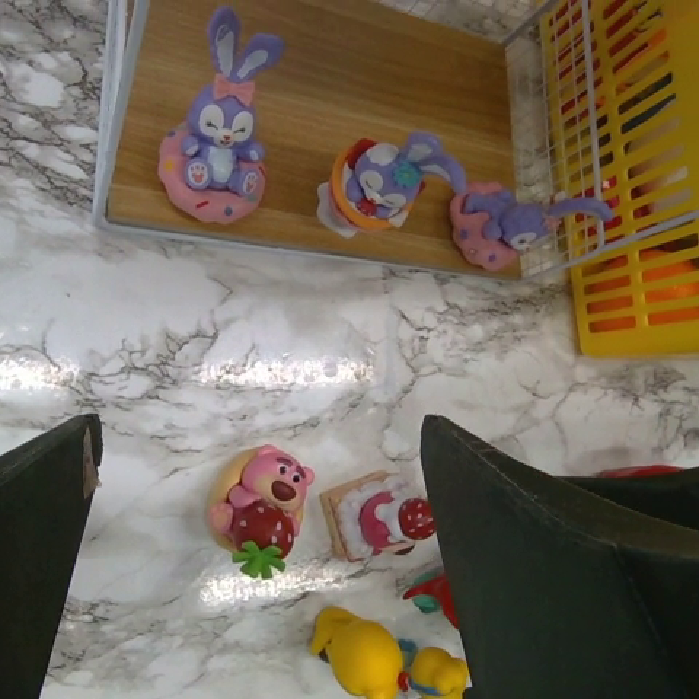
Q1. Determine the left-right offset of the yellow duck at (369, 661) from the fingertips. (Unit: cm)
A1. right 5.0

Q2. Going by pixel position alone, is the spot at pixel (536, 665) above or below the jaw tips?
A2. below

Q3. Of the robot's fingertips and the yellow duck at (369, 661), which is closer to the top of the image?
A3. the robot's fingertips

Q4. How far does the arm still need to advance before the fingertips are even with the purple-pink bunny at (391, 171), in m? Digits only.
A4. 0.179

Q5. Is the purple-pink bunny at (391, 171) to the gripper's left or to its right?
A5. right

